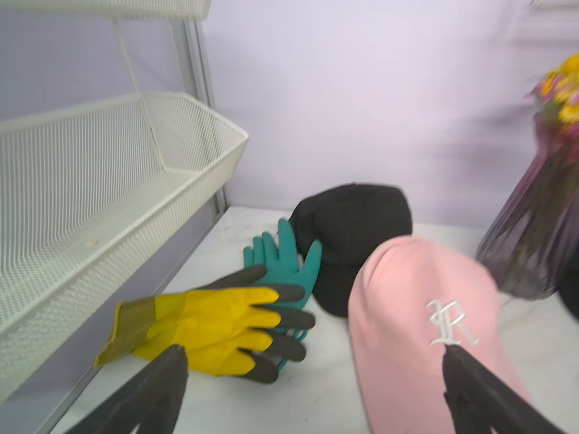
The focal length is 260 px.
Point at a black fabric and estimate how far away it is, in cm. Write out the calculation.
Position in the image: (355, 215)
Edges: (322, 258), (412, 227)
Size in the image = sqrt((412 - 322)^2 + (258 - 227)^2) = 95 px
Real size ≈ 14.6 cm
Depth = focal length * real size / size in the image = 260 * 14.6 / 95 = 40.0 cm
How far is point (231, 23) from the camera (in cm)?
42.2
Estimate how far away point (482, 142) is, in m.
0.45
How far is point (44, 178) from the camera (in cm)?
20.7
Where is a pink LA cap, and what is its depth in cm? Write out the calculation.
Position in the image: (424, 301)
Edges: (355, 362), (497, 321)
Size in the image = sqrt((497 - 355)^2 + (362 - 321)^2) = 148 px
Real size ≈ 15.1 cm
Depth = focal length * real size / size in the image = 260 * 15.1 / 148 = 26.5 cm
